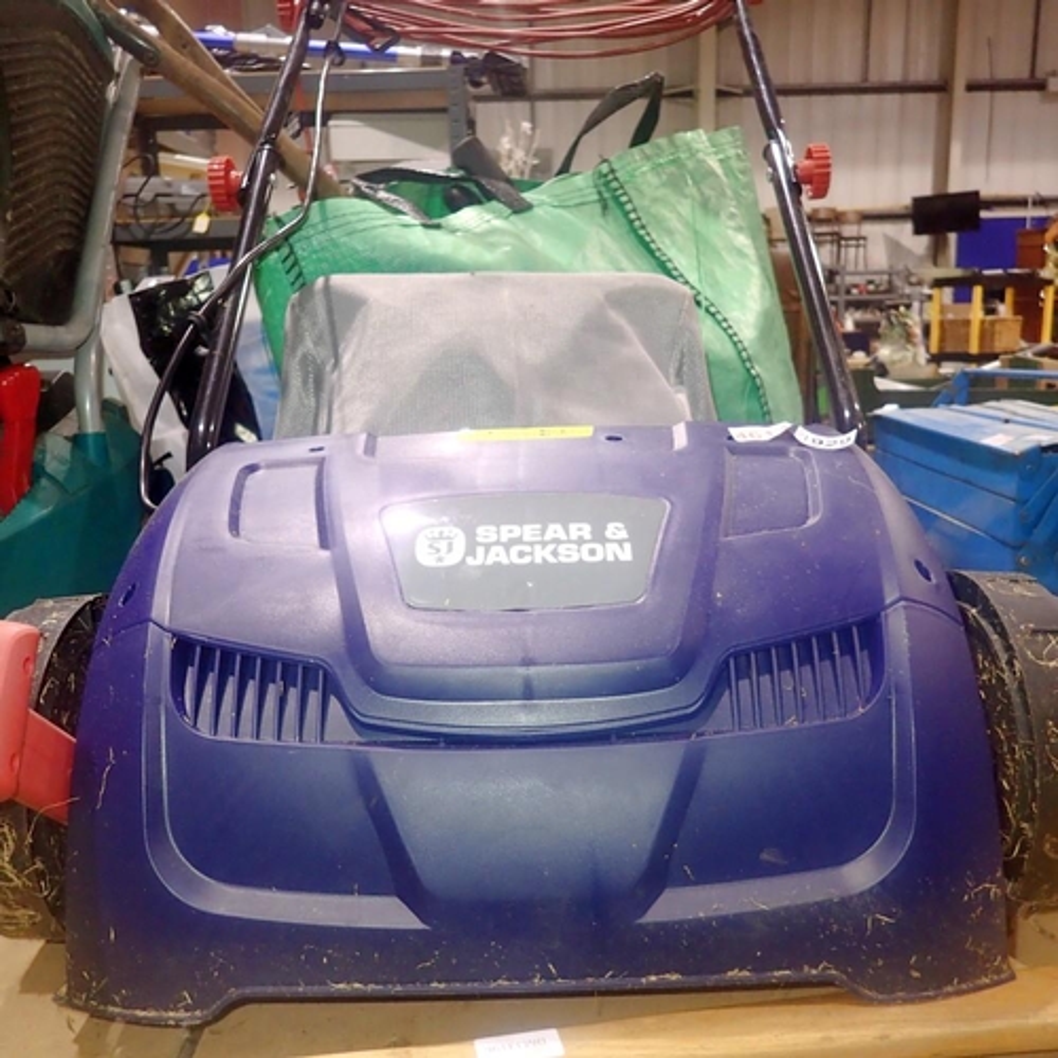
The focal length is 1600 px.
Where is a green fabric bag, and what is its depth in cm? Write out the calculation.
Location: (591, 235)
Edges: (274, 223), (773, 274)
Apparent size = √((773 − 274)² + (274 − 223)²) = 502 px
True size ≈ 39.6 cm
Distance from the camera = focal length × true size / apparent size = 1600 × 39.6 / 502 = 126.2 cm
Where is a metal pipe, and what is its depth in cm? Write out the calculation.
Location: (94, 229)
Edges: (62, 356), (136, 62)
Apparent size = √((136 − 62)² + (356 − 62)²) = 303 px
True size ≈ 23.7 cm
Distance from the camera = focal length × true size / apparent size = 1600 × 23.7 / 303 = 125.1 cm
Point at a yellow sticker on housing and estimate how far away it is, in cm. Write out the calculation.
Location: (530, 432)
Edges: (460, 434), (593, 430)
Apparent size = √((593 − 460)² + (434 − 430)²) = 133 px
True size ≈ 7.7 cm
Distance from the camera = focal length × true size / apparent size = 1600 × 7.7 / 133 = 92.6 cm
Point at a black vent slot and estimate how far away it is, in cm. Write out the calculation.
Location: (257, 697)
Edges: (174, 676), (352, 726)
Apparent size = √((352 − 174)² + (726 − 676)²) = 185 px
True size ≈ 9.2 cm
Distance from the camera = focal length × true size / apparent size = 1600 × 9.2 / 185 = 79.6 cm
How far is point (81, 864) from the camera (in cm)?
79.5
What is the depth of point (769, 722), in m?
0.79
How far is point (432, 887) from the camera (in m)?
0.77
